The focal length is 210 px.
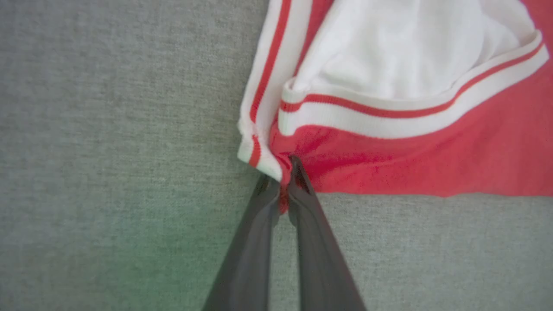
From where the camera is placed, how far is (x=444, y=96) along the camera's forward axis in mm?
100

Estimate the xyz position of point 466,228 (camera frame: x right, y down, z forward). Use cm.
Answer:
(10.7, 4.5, 11.2)

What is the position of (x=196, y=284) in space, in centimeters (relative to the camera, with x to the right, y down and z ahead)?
(-3.6, 6.3, 9.4)

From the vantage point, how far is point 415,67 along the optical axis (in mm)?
96

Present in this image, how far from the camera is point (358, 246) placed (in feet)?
0.339

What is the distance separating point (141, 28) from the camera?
0.273 feet

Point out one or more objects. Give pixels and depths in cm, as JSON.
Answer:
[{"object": "garment", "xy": [411, 164], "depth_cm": 10.2}]

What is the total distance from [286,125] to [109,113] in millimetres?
71

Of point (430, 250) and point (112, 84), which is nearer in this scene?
point (112, 84)

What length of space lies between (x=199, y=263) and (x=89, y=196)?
2.12 inches

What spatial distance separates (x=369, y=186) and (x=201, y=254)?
84mm

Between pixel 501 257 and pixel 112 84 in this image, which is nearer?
pixel 112 84

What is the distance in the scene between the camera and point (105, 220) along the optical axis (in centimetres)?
8.6

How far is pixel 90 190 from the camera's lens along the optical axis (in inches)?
3.31

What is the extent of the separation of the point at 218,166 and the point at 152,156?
1.07 inches

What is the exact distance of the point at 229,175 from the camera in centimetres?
9.2

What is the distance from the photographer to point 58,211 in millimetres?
83
